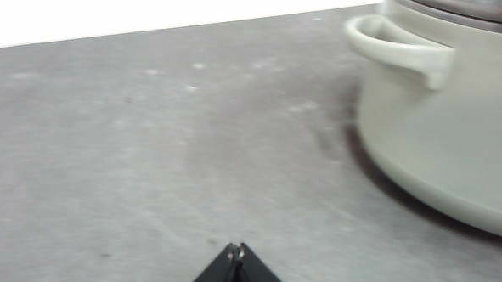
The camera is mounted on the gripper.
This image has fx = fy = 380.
[request] How far ahead of the fingertips is the pot @ (429, 111), measured along the gripper's pointing direction? Answer in cm. Round it. Digits only.
[reply] 12
[request] To line the hand up with the pot @ (429, 111), how far left or right, and how far up or down? Answer in cm. Round it. Digits only. Positive means left and down.
[reply] (-11, -3)
